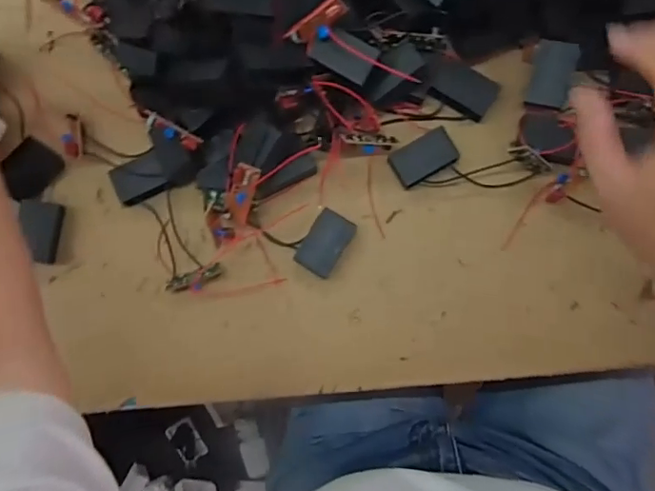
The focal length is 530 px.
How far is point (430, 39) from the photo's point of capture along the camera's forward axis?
400 mm

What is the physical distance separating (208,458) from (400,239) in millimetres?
926

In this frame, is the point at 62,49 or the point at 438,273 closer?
the point at 438,273

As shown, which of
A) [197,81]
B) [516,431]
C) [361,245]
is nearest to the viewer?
[197,81]

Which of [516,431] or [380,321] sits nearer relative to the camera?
[380,321]

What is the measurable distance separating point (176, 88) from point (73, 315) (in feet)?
0.648

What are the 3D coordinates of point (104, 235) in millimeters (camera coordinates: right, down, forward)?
(-182, -8, 432)

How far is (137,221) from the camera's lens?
427 mm

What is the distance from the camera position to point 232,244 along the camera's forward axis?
424 millimetres

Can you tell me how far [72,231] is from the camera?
0.437 m

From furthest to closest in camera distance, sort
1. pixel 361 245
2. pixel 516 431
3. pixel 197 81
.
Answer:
pixel 516 431 → pixel 361 245 → pixel 197 81

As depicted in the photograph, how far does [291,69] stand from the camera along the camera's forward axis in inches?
14.47

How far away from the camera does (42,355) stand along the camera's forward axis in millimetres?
327

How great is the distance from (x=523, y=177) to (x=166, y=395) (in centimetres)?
32.8

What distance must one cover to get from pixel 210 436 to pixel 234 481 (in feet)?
0.355

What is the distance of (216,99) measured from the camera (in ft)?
1.262

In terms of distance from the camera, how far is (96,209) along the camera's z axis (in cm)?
43.4

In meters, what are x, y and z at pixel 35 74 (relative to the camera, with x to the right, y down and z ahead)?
(-0.248, -0.145, 0.451)

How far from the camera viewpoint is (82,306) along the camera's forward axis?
0.426m

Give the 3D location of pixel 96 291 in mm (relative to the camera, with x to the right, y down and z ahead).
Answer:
(-186, 37, 427)

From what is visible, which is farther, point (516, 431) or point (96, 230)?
point (516, 431)

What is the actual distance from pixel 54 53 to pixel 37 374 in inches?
11.14

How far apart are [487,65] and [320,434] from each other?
1.333ft
